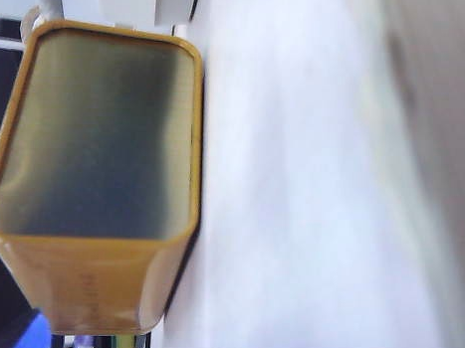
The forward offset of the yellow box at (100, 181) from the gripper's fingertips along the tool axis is 2 inches.
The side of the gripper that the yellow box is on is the left.
